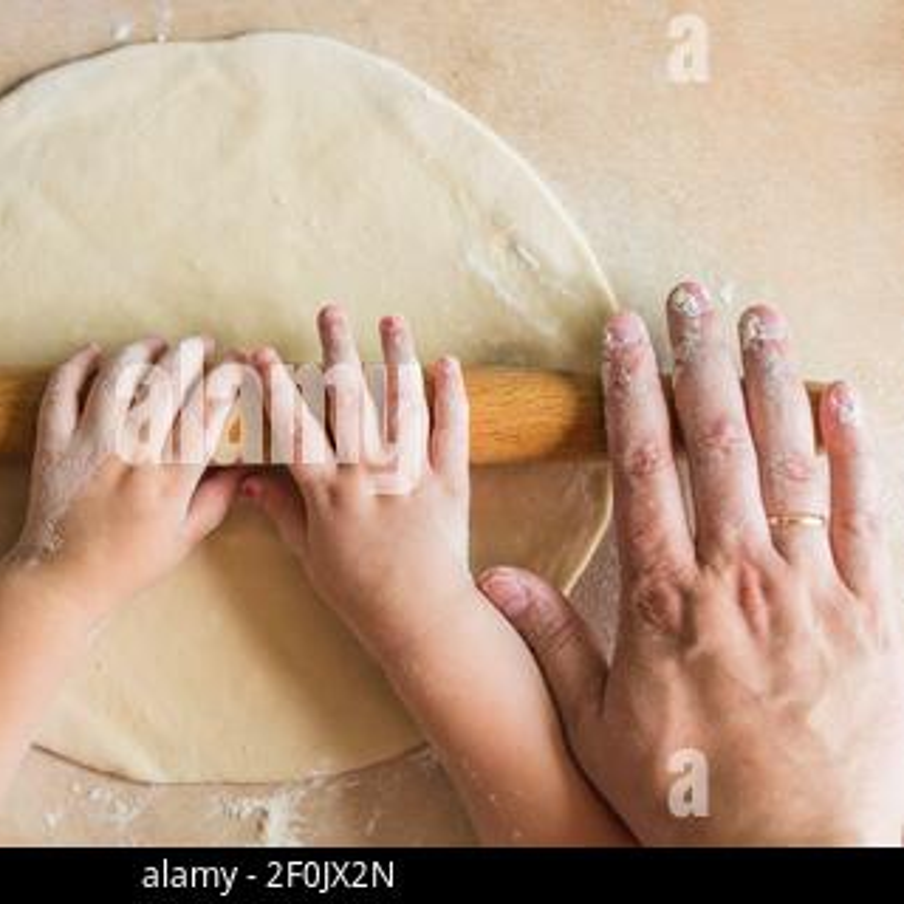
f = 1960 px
dist the rolled dough at (241, 272) to the wooden rolling pin at (492, 411)	0.115 m
